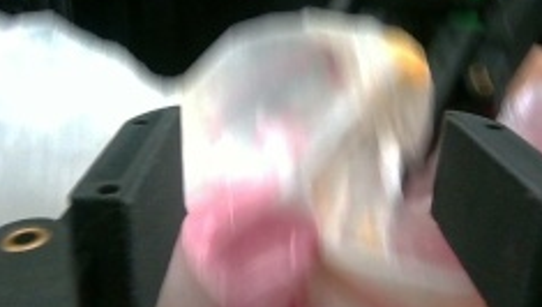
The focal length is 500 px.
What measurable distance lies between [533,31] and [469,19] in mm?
22

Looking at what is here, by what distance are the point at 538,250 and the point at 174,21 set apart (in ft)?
5.533

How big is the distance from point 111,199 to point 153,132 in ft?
0.082

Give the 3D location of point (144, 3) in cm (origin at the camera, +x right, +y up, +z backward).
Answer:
(-43.7, 51.8, -170.2)

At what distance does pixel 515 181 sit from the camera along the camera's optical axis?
0.257 feet

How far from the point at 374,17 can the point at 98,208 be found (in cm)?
14.8

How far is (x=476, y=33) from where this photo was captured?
6.44 inches

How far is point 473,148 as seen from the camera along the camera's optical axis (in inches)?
3.61

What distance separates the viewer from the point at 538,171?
3.16 inches

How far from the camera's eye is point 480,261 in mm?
90

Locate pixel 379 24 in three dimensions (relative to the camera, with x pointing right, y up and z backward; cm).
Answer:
(4.1, 4.9, -18.9)

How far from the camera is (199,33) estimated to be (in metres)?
1.616

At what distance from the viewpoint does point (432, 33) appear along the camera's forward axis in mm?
181

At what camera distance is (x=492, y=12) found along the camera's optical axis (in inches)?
6.58
